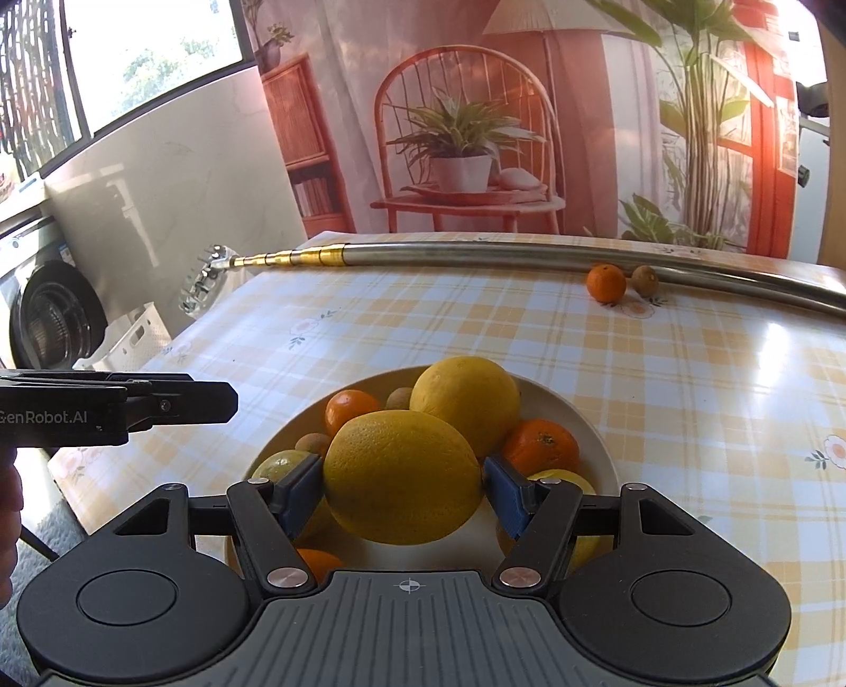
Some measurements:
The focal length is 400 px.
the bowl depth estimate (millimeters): 174
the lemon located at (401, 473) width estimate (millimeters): 49
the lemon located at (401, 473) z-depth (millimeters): 116
